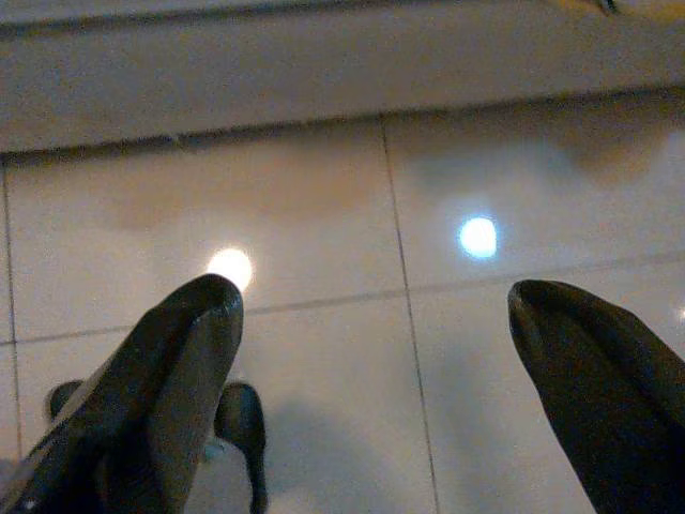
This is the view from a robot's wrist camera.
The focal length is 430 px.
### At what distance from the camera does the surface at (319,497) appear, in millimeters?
590 mm

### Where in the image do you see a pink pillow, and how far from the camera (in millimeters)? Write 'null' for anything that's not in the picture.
null

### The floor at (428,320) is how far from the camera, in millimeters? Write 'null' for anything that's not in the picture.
633 mm

